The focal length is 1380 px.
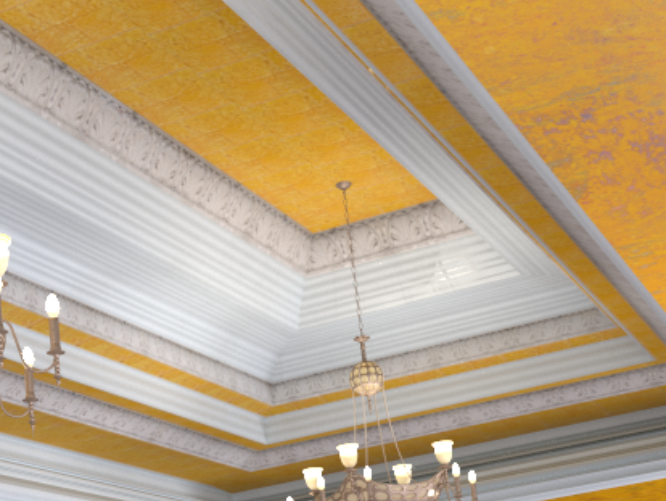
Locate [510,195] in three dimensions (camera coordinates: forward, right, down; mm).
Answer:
(5946, 744, -214)

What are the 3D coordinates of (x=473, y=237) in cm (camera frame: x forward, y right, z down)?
(870, 87, -6)

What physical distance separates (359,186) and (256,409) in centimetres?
204

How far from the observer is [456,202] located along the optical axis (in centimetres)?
745

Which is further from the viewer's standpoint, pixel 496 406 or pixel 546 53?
pixel 496 406

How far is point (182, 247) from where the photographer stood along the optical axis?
310 inches

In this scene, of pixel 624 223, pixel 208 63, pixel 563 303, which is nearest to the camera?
pixel 624 223

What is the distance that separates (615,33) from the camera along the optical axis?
3.32 metres

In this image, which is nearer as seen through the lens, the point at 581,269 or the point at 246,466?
the point at 581,269

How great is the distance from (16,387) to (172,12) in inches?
93.2

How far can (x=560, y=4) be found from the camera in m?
3.17

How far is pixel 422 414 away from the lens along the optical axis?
947 cm

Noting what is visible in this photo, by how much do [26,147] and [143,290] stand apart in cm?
164

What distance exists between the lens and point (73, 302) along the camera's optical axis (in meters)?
7.63

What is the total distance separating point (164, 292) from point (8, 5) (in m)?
2.39

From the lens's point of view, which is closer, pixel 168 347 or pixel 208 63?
pixel 208 63

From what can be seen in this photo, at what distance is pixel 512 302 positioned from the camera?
899 cm

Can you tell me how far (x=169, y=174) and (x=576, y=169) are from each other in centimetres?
386

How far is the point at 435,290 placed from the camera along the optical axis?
887 centimetres

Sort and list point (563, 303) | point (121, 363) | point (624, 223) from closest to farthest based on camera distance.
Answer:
point (624, 223)
point (121, 363)
point (563, 303)

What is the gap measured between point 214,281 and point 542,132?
4.65 m

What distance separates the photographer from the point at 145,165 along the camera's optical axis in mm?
7374

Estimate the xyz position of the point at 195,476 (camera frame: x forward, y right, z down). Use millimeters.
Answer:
(10036, -1013, 1638)
